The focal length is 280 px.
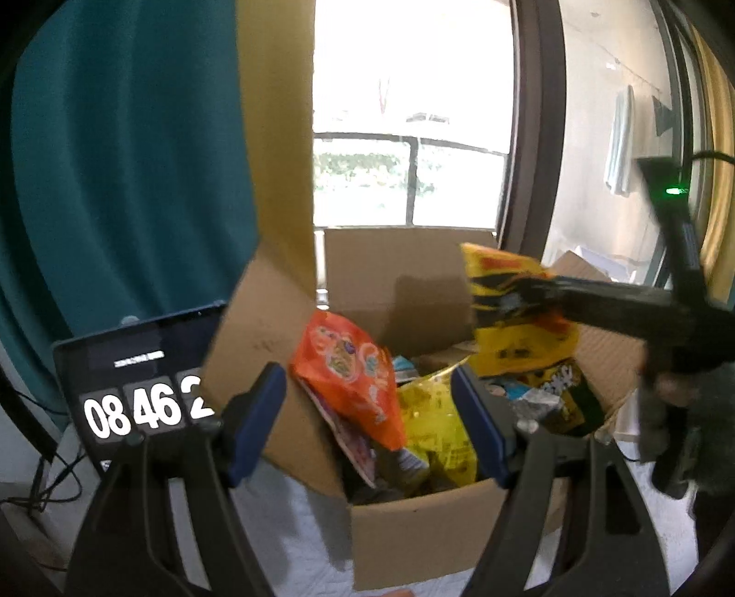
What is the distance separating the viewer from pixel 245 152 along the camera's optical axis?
172 mm

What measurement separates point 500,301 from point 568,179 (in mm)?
2272

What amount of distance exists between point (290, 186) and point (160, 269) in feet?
0.523

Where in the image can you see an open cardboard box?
(414, 541)

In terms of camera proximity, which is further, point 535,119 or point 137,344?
point 535,119

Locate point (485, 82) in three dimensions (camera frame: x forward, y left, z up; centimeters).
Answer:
(146.7, -86.0, 156.6)

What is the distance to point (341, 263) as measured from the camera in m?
0.353

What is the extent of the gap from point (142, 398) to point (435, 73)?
2.121 metres

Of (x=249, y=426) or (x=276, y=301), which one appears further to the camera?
(x=276, y=301)

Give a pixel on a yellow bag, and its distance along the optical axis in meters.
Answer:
(437, 427), 0.208 meters

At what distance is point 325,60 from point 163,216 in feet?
5.603

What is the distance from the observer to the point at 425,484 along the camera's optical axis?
20.8cm

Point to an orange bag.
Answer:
[349,372]

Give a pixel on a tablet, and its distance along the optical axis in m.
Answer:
[137,391], 0.207 m

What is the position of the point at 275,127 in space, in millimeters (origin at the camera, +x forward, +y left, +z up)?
(182, 72, 132)

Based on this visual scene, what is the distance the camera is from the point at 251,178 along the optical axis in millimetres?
192

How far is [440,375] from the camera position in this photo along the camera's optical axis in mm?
241

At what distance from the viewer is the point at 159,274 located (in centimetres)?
23.3

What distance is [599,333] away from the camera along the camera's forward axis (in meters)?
0.242

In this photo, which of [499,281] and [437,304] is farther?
[437,304]

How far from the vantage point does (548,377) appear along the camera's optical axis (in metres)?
0.268
